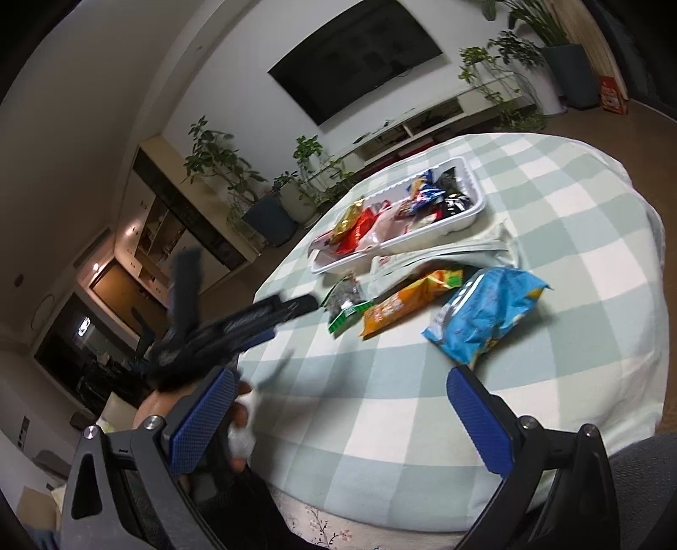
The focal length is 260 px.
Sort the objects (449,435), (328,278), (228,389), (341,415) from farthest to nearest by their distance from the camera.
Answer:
(328,278), (341,415), (449,435), (228,389)

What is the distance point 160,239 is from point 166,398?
431.9 centimetres

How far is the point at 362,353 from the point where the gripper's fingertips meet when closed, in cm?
13.4

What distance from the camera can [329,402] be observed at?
9.40 inches

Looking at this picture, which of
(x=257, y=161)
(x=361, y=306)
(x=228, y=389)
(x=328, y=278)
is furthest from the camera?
(x=257, y=161)

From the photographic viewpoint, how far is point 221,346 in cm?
18.2

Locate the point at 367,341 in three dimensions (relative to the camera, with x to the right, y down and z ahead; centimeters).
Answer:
(3.0, 5.0, 26.7)

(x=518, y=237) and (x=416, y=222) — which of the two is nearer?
(x=518, y=237)

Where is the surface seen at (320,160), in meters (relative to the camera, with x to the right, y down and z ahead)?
(-0.176, -1.209, 2.144)

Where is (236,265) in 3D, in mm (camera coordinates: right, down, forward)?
(-1395, -372, 3326)

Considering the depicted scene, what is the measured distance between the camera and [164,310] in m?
4.257

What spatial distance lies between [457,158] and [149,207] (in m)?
3.970

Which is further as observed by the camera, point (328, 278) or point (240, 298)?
point (240, 298)

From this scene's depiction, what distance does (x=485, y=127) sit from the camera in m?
1.569

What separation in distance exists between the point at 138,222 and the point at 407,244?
4.459m

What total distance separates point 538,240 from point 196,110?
3.235 m

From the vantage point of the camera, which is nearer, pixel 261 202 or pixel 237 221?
pixel 261 202

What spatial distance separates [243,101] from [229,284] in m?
2.237

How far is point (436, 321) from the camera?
212 millimetres

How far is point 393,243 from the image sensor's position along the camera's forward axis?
32.2cm

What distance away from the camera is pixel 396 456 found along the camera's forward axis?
15.8 centimetres

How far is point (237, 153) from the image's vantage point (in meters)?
2.380

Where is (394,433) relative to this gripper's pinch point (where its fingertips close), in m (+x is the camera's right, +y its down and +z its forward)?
(0.041, 0.070, 0.045)

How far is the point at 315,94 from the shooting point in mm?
1817

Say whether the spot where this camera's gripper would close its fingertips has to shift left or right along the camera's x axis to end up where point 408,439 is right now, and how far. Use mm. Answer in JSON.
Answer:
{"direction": "right", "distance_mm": 50}

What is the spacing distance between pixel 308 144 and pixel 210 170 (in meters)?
1.167

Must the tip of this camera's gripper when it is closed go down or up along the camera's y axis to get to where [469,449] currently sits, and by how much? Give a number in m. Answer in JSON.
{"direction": "down", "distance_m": 0.065}
